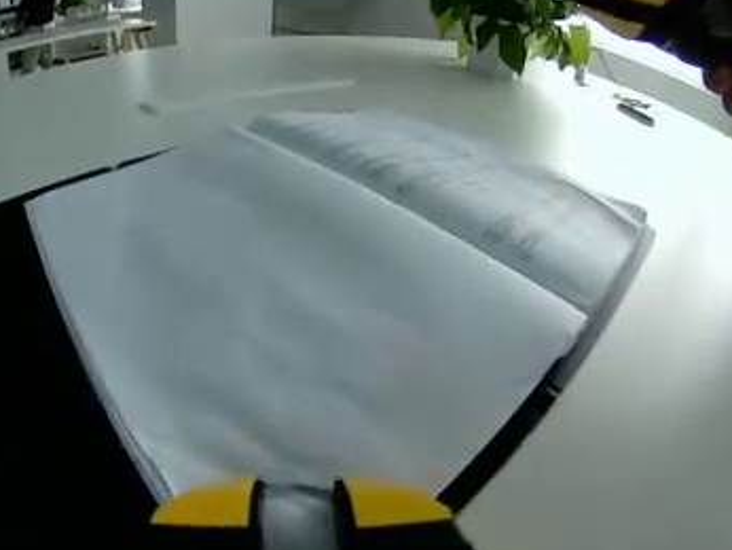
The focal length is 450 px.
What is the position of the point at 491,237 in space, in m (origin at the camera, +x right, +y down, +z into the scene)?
(0.070, -0.020, 0.240)

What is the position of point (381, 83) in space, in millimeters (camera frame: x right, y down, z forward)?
(30, -280, 614)

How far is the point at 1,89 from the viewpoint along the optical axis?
1.827 ft

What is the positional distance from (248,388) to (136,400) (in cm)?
4.1

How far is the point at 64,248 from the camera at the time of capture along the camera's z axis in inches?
8.04

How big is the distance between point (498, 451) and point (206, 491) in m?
0.099

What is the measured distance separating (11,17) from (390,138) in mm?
4646

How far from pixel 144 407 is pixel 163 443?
0.017 meters

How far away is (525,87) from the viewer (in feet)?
2.672

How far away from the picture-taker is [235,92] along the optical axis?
1.643 ft

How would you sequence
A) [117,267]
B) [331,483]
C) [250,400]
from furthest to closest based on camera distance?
[117,267], [250,400], [331,483]

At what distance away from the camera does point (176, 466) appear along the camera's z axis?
0.396 ft

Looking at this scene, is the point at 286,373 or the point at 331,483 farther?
the point at 286,373

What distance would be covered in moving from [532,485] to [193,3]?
2.951 meters

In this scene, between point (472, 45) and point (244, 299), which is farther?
point (472, 45)

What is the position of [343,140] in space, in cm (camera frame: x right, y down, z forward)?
(-1.5, -10.1, 32.6)

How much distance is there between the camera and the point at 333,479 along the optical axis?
0.127 meters

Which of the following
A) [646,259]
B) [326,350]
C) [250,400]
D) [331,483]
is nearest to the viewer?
[331,483]

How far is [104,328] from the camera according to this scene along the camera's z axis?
6.42 inches

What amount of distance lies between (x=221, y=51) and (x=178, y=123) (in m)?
0.531

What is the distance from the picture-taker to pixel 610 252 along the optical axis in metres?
0.248

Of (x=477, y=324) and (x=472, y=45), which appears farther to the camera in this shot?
(x=472, y=45)

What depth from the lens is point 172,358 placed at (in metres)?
0.156
